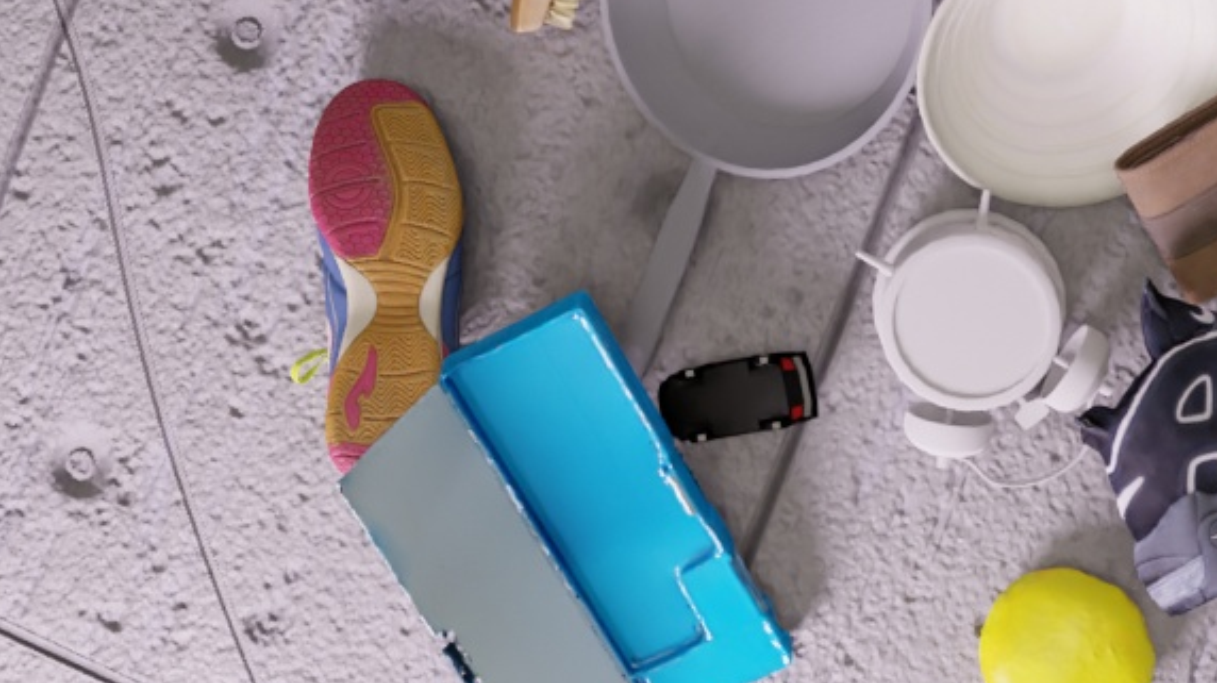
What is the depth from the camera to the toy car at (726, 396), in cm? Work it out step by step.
Edge pixels: (658, 408), (815, 383)
Physical span across the view ≈ 8.9 cm
Span in the image = √((815 − 658)² + (408 − 383)²) = 159 px
Focal length ≈ 1950 px
Distance from the camera = focal length × physical span ÷ span in the image = 1950 × 8.9 ÷ 159 = 109.2 cm
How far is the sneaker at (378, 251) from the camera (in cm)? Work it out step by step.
Edge pixels: (356, 83), (378, 439)
Physical span across the view ≈ 20.3 cm
Span in the image = √((378 − 356)² + (439 − 83)²) = 357 px
Distance from the camera = focal length × physical span ÷ span in the image = 1950 × 20.3 ÷ 357 = 110.9 cm
